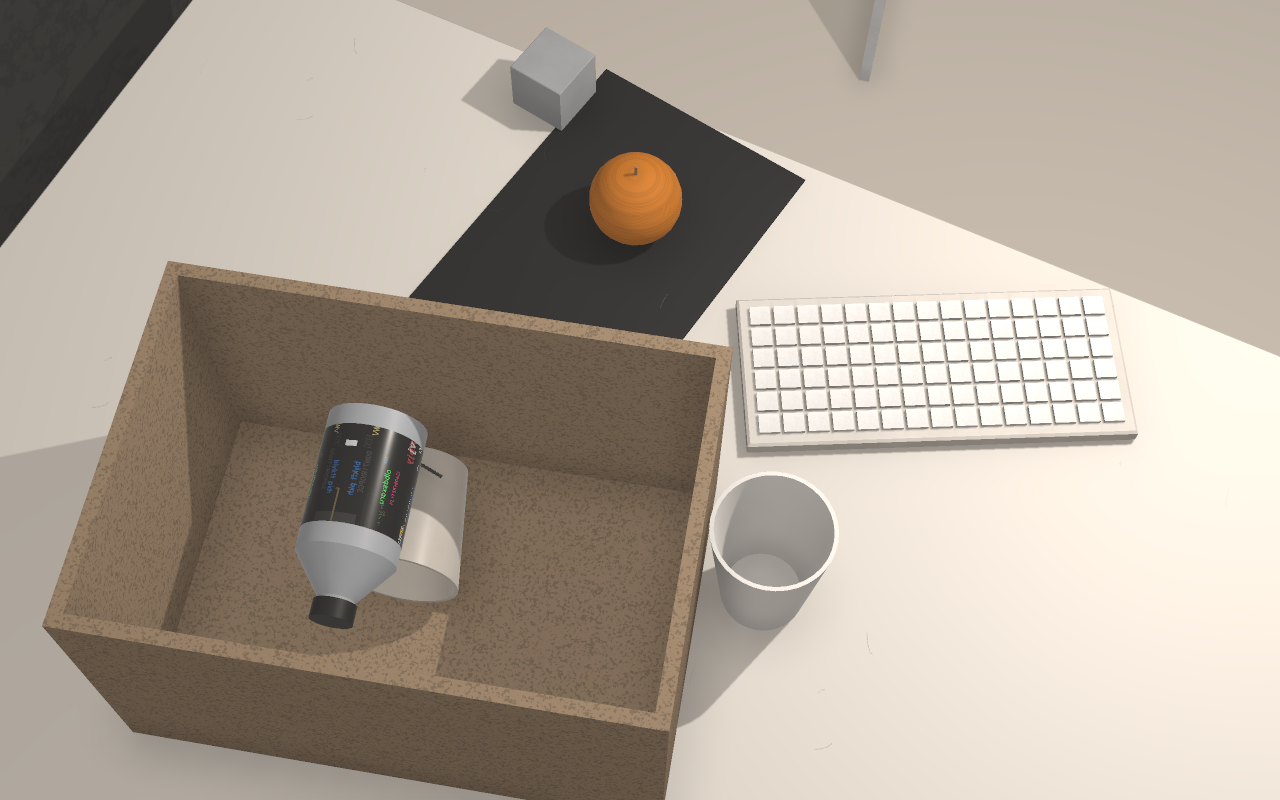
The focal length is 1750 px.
**Question:** Ranking the bottle seen at [358, 506] and the keyboard seen at [932, 370] by distance from the camera, which comes out farther?
**Answer:** the keyboard

**Question:** 2.5 ft: is the cup seen at [771, 546] farther than that from the camera?
**Answer:** yes

**Question:** Along the viewing direction, how far away is the block seen at [553, 78]? I need it in feet.
**Answer:** 4.7 ft

